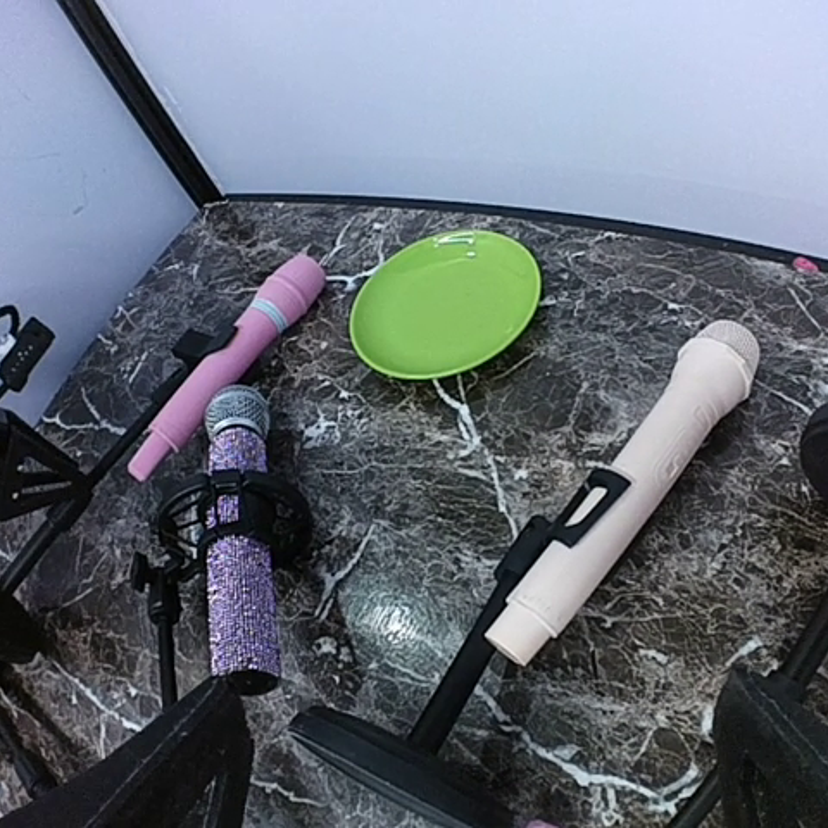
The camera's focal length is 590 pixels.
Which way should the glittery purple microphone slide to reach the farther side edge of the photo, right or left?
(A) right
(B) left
(A) right
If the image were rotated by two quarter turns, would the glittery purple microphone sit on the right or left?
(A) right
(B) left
(A) right
